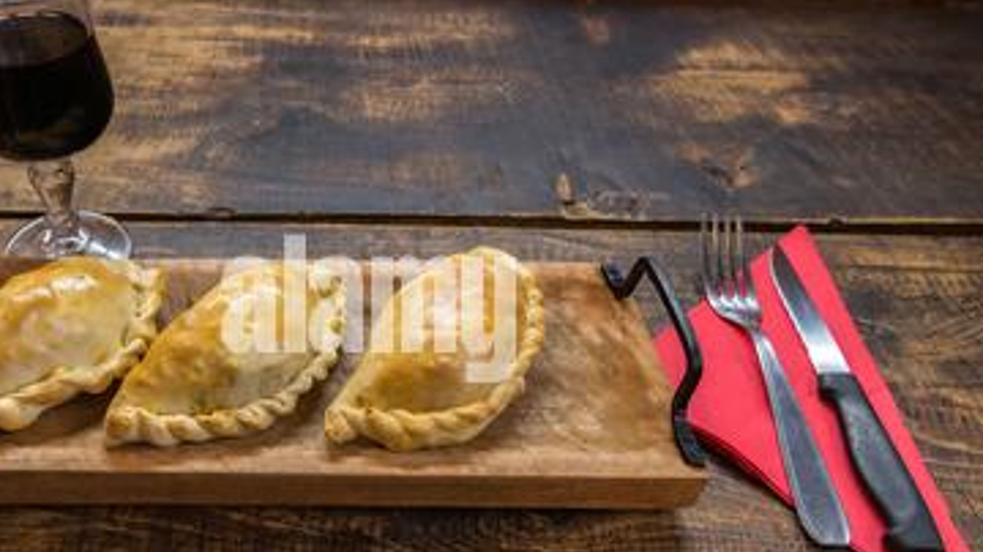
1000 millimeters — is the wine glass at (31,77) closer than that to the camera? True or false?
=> true
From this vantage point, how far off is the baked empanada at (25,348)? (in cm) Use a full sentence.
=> In this image, the depth of the baked empanada at (25,348) is roughly 56.3 centimeters.
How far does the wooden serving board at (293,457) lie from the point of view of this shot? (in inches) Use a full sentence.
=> The distance between the lens and the wooden serving board at (293,457) is 21.3 inches.
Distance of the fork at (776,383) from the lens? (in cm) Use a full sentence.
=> The fork at (776,383) has a depth from the camera of 60.1 centimeters.
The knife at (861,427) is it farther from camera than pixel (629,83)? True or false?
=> false
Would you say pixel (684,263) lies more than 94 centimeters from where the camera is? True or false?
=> false
